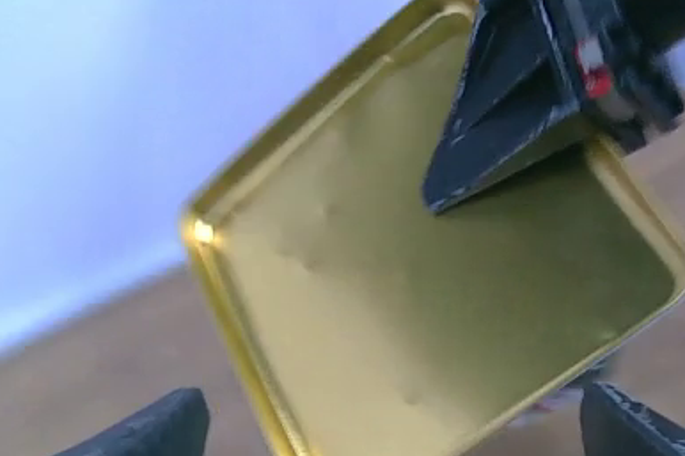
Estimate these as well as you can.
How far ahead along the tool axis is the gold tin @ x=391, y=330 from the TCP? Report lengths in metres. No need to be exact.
0.10 m more.
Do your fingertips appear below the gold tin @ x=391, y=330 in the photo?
Yes.
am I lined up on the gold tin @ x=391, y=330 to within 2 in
no
